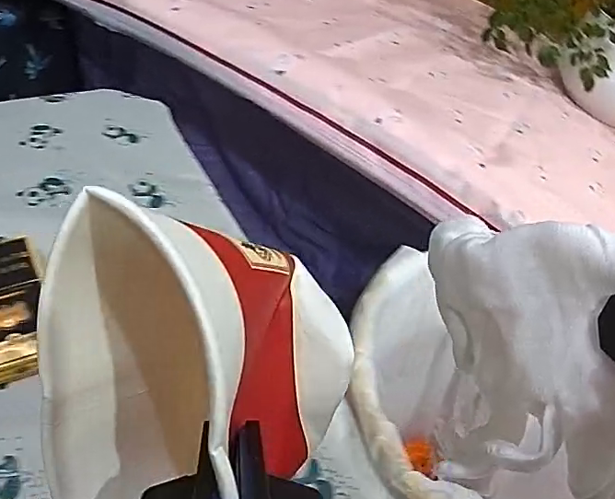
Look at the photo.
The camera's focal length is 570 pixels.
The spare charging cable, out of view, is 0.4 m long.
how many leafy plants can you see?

There is one leafy plant, at the top right.

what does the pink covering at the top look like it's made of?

It looks like it's made of fabric.

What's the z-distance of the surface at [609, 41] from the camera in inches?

The surface at [609, 41] sits about 24.5 in away.

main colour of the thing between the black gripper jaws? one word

White

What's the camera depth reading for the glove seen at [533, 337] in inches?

About 6.0 in from the camera.

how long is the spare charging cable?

The spare charging cable is 0.4 m long.

